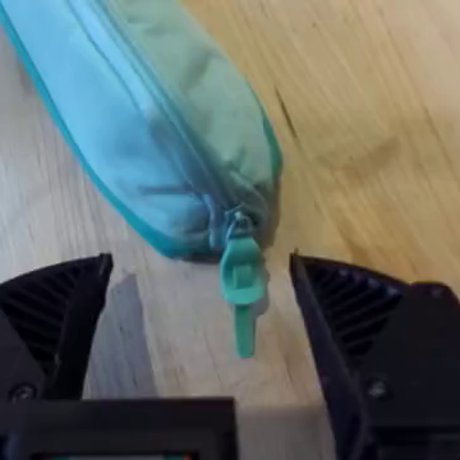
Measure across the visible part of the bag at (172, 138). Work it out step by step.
Real size ≈ 8.0 cm
Opposite edges: (103, 191), (247, 83)
Apparent size = √((247 - 103)² + (191 - 83)²) = 180 px
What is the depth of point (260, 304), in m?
0.220
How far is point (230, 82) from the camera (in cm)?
18.7
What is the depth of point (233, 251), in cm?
18.7
